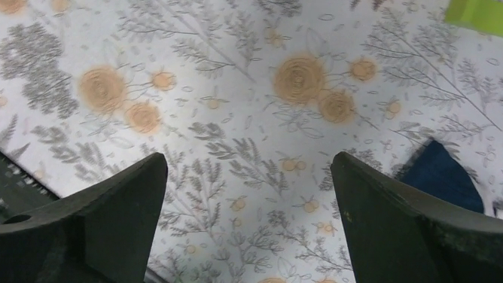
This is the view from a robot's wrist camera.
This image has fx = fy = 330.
- Left or right of the claw is the navy underwear near (444, 175)?
- right
- The navy underwear near (444, 175) — depth? Roughly is fine.
- 29cm
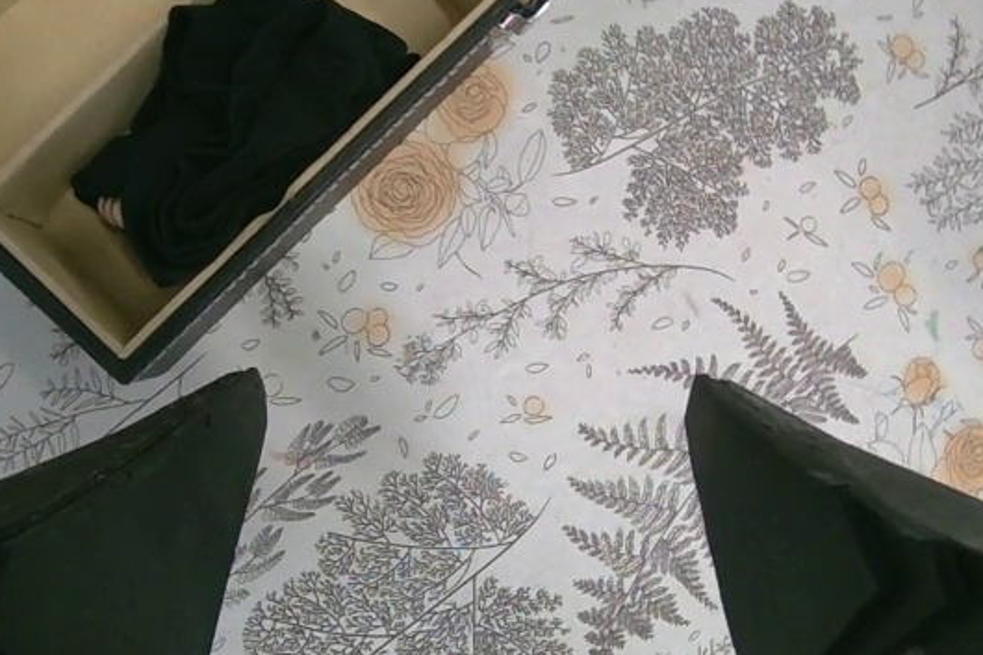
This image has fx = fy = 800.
- Left or right of the claw is the rolled black underwear near (242, 123)?
- left
- The rolled black underwear near (242, 123) — depth? Roughly is fine.
- 21cm
